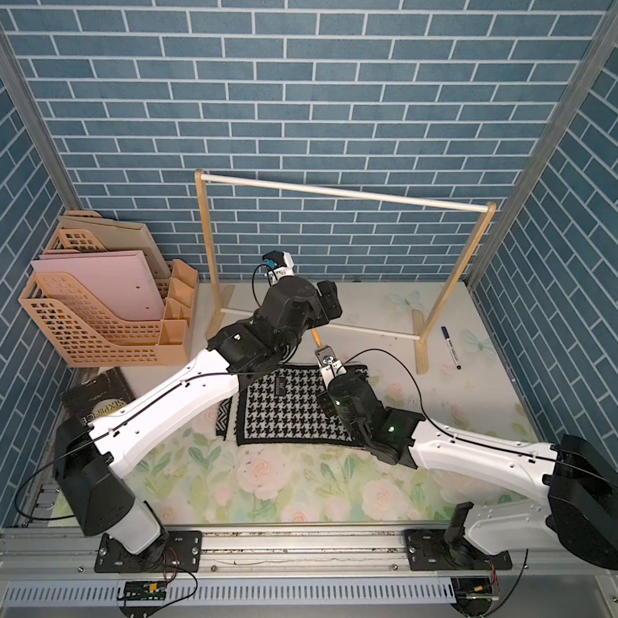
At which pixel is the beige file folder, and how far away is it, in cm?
(118, 236), 96.6 cm
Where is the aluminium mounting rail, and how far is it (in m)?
(291, 572), 0.740 m
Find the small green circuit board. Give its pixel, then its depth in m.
(134, 589), 0.733 m
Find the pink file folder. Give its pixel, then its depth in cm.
(120, 285), 92.9 cm
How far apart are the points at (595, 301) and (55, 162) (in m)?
1.26
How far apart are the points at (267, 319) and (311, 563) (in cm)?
53.4
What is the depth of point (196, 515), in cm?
80.3
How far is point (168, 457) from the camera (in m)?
0.88
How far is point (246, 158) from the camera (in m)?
0.95
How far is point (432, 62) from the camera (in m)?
0.79
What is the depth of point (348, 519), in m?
0.80
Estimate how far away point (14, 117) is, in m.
0.82
